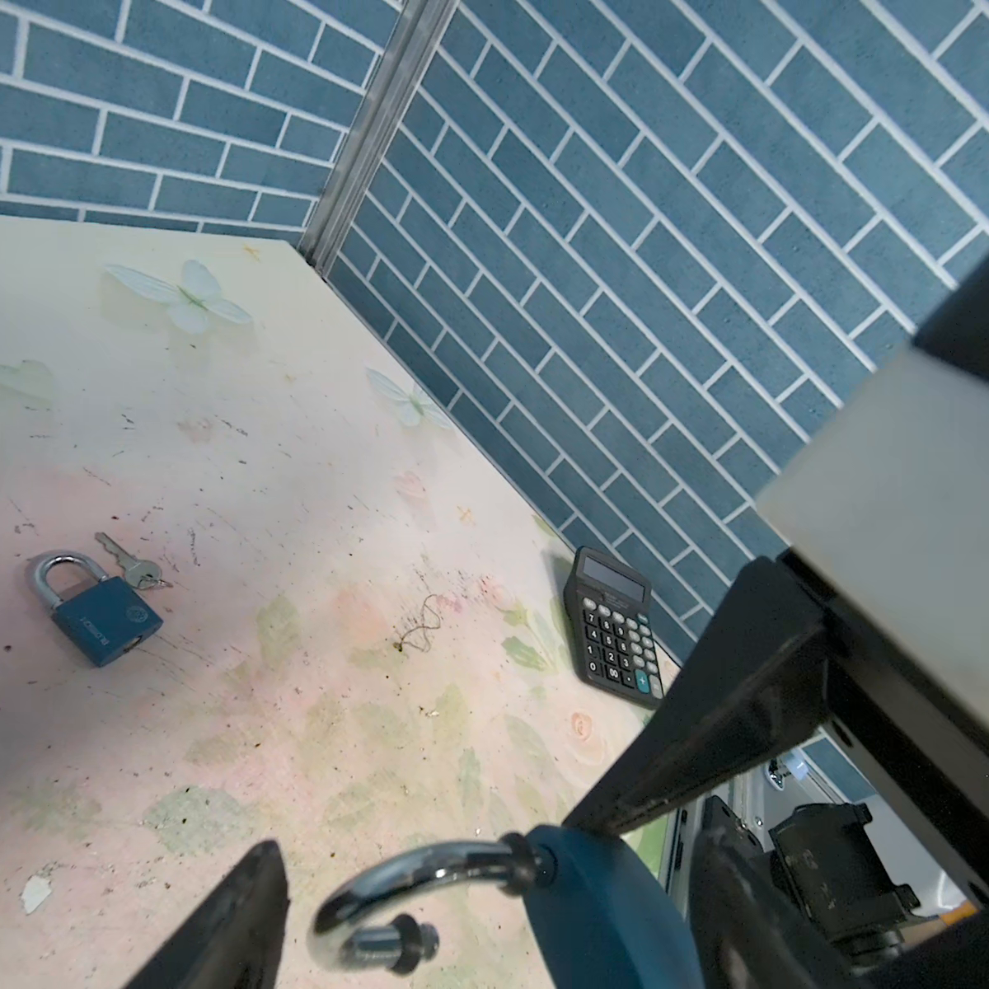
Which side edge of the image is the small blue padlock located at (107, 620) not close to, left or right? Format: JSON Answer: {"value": "right"}
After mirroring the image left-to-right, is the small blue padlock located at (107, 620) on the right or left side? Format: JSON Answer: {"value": "right"}
